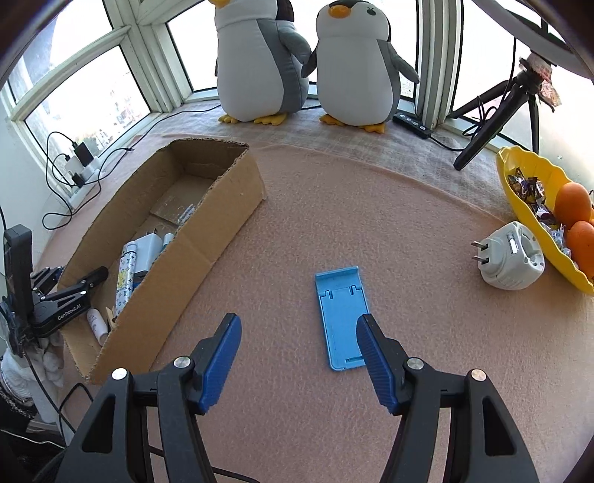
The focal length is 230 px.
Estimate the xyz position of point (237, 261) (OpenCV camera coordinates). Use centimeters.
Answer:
(-5.7, 0.3, 20.8)

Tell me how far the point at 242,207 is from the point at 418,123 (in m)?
0.303

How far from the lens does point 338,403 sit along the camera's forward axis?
137 millimetres

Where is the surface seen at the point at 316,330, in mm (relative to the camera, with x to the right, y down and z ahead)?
(13, 54, 167)

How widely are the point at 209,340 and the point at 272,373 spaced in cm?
8.8

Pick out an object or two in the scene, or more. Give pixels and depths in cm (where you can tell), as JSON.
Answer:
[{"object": "tripod", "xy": [494, 123]}, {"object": "cardboard box", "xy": [208, 223], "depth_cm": 17.5}, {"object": "white round plug adapter", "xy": [512, 256]}, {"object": "light blue flat phone stand", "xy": [342, 316], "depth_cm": 16.6}, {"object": "yellow bowl", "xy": [520, 175]}]

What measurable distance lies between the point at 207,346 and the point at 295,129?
13.19 inches

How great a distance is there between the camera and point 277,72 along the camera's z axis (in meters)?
0.268

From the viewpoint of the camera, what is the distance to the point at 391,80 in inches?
8.61

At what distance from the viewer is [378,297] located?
0.172 m

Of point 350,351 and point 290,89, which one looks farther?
point 290,89

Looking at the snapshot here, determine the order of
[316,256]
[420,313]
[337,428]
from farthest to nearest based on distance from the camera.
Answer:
1. [316,256]
2. [420,313]
3. [337,428]

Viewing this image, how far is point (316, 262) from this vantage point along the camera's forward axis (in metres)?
0.196

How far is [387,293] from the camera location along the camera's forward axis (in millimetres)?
172

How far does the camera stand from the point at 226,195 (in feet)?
0.597

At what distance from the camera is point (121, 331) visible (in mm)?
122

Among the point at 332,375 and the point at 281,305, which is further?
the point at 281,305

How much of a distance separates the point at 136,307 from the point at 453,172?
14.32 inches
